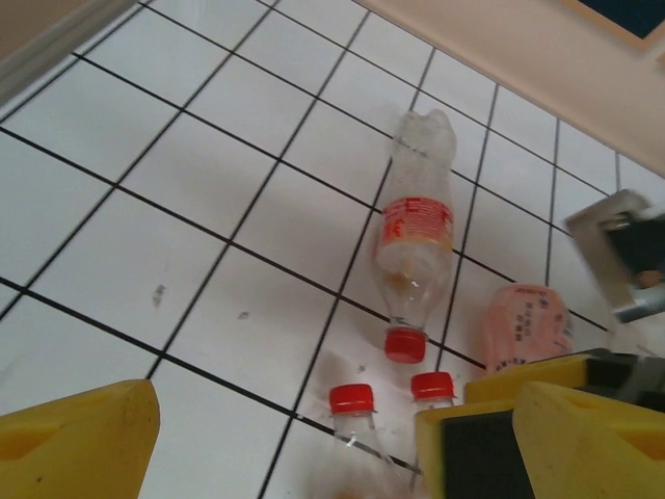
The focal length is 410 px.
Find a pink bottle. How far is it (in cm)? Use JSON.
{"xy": [527, 324], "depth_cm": 31.3}
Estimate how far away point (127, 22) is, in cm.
40.2
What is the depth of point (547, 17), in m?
0.514
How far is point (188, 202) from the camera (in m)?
0.337
